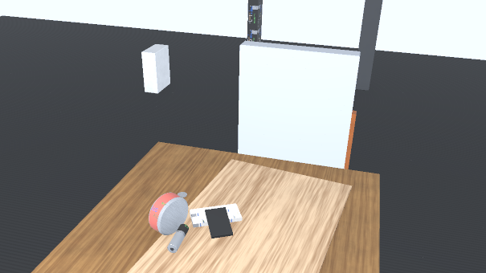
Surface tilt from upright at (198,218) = 89 deg
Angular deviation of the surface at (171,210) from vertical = 0 deg
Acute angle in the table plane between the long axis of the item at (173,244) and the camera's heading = 13 deg
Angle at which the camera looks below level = 26 deg
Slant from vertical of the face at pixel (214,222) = 79 deg
